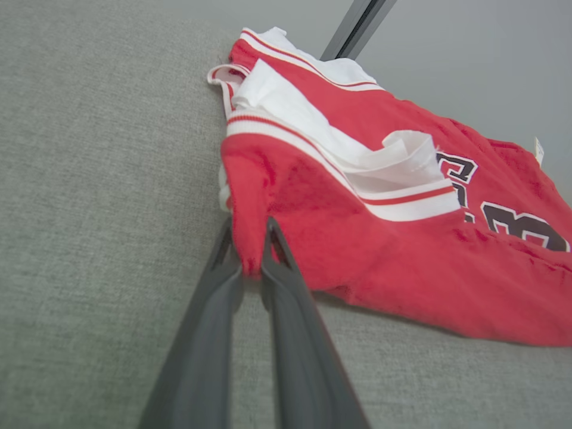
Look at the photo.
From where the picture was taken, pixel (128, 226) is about 12 cm away.
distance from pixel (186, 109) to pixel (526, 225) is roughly 27 cm
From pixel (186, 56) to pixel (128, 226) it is 15 cm.
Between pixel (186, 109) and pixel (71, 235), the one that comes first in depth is pixel (71, 235).
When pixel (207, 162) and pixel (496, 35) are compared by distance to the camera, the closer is pixel (207, 162).
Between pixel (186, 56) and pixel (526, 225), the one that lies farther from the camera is pixel (526, 225).
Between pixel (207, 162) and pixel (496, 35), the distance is 69 cm.
